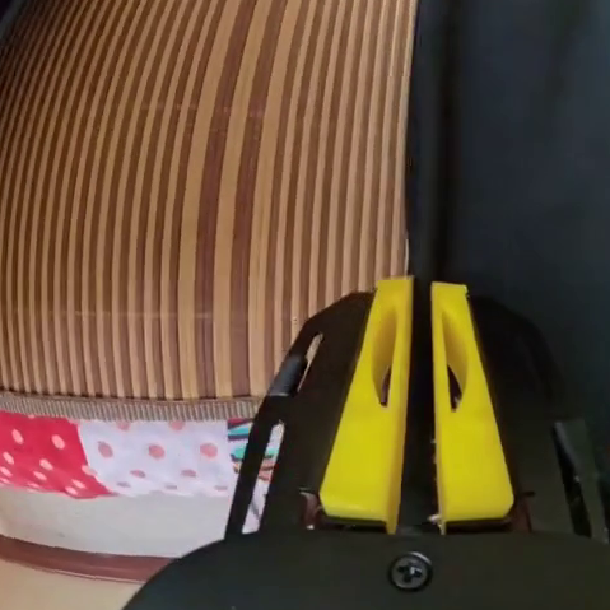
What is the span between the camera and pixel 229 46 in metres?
0.213

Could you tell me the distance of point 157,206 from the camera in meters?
0.219

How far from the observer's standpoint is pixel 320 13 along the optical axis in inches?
8.46

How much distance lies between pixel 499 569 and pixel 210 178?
0.766 ft

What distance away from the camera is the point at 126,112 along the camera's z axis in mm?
210

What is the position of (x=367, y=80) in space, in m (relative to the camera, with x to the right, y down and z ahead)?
(0.034, -0.157, 0.223)

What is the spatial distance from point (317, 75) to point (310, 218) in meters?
0.100

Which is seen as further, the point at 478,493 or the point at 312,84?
the point at 312,84

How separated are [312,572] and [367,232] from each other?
0.209 m

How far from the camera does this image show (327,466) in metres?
0.071

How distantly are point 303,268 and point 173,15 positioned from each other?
0.206 metres

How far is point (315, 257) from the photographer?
23.3 cm

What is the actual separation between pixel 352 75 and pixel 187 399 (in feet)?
0.789

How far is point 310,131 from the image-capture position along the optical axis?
0.224 meters

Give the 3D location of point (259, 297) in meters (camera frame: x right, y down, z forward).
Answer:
(-0.029, -0.005, 0.232)

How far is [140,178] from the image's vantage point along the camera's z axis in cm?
21.6

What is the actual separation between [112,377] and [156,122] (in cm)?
16.0

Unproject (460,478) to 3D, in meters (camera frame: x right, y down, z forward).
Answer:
(0.029, 0.035, 0.062)

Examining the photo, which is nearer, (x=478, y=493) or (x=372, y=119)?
(x=478, y=493)

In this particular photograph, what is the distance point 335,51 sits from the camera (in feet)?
0.720
